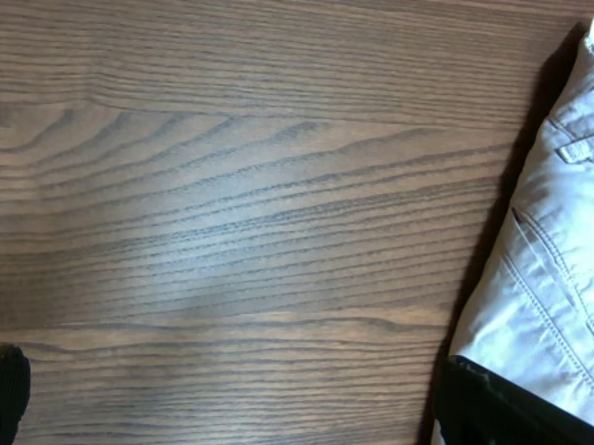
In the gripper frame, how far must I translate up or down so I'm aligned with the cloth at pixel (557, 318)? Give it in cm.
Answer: Down by 9.7 centimeters
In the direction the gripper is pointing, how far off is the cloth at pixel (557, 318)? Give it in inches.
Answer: 5.3 inches
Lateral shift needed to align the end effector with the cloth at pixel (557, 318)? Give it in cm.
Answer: Right by 19.7 centimeters
